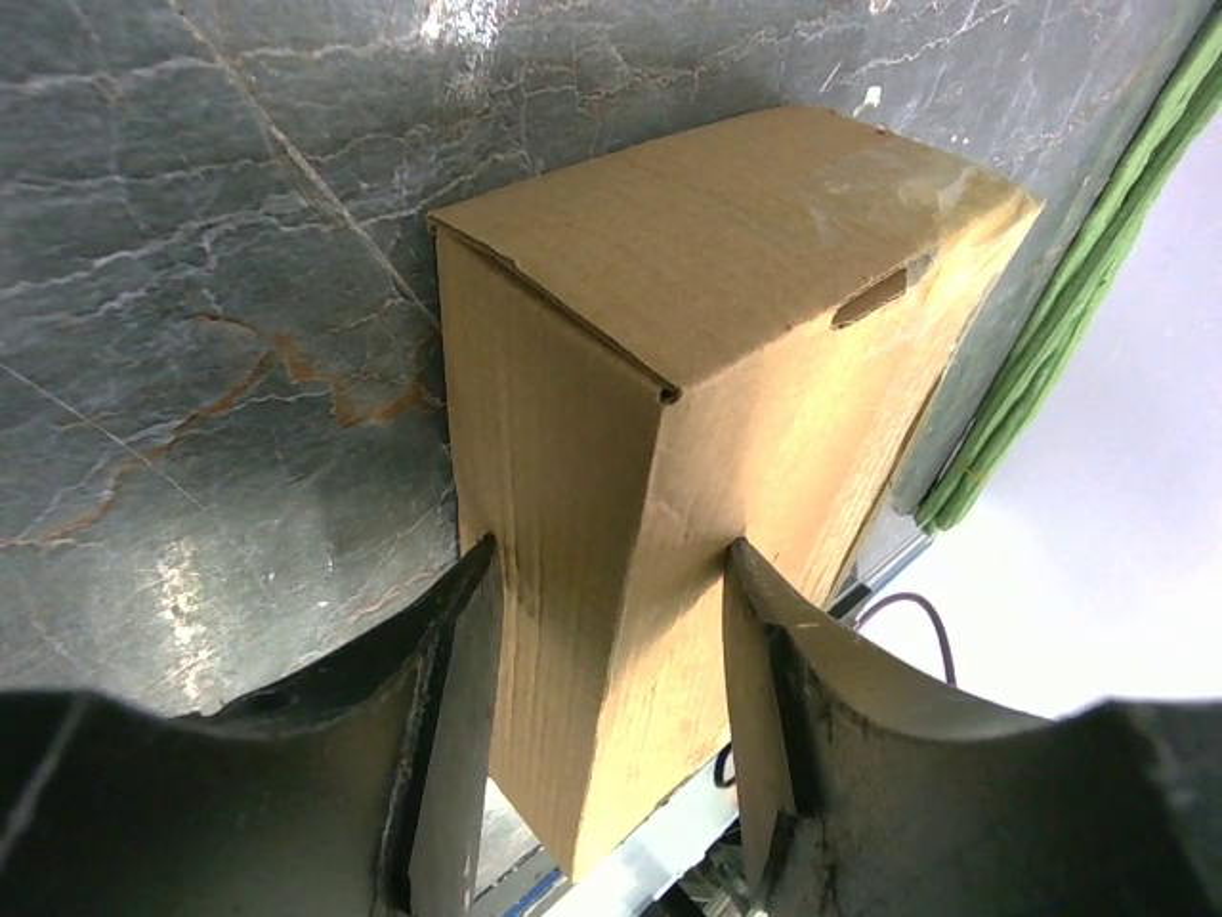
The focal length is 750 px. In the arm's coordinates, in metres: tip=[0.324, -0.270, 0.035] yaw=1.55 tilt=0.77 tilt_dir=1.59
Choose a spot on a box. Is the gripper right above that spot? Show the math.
Box: pixel (701, 325)
Going straight down, the gripper lands at: (611, 558)
Error right in the picture ≈ 0.000 m
Error up in the picture ≈ 0.067 m
Picture right, in the arm's axes = (cos(yaw), sin(yaw)) = (cos(1.55), sin(1.55)) = (0.021, 1.000)
Picture up, in the arm's axes = (-sin(yaw), cos(yaw)) = (-1.000, 0.021)
Move = error right * picture right + error up * picture up = 0.000 * (0.021, 1.000) + 0.067 * (-1.000, 0.021) = (-0.067, 0.001) m
Target = tip + move = (0.324, -0.270) + (-0.067, 0.001) = (0.257, -0.269) m
Length of the move = sqrt((-0.067)^2 + 0.001^2) = 0.067 m
Lined up (within 0.02 m)? 0.067 >= 0.02, so no
